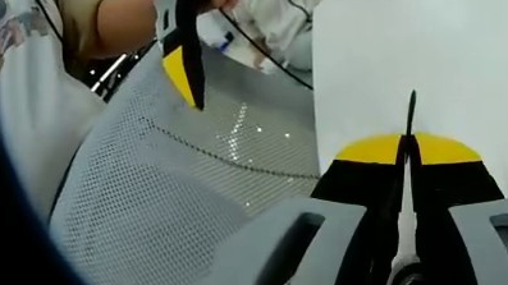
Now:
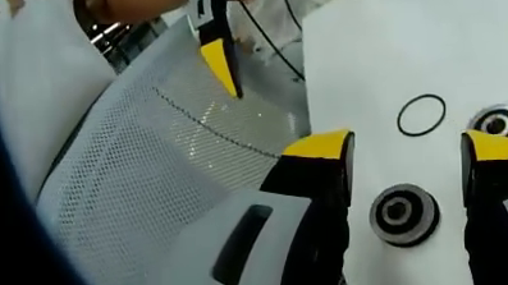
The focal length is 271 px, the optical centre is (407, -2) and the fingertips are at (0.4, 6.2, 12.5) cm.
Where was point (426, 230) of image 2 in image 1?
out of view
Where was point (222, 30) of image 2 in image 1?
[186, 38]
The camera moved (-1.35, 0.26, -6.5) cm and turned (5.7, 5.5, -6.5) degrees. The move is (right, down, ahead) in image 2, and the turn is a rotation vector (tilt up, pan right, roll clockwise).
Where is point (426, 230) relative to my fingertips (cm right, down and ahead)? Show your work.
Same point in image 1: out of view, so can't triangulate
Depth by eye: about 10.8 cm
Right of the camera: about 1.0 cm
Down from the camera: about 12.8 cm
Offset = (right, down, depth) - fingertips = (1.0, 12.8, 10.8) - (0.4, 6.2, 12.5) = (0.6, 6.6, -1.7) cm
Between the fingers? no
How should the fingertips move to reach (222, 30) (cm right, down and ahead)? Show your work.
Same point in image 1: (186, 38)
Lens distortion: too large to triangulate
Depth by eye: about 17.3 cm
Right of the camera: about -14.4 cm
Down from the camera: about 2.5 cm
Offset = (right, down, depth) - fingertips = (-14.4, 2.5, 17.3) - (0.4, 6.2, 12.5) = (-14.8, -3.7, 4.8) cm
Between the fingers? no
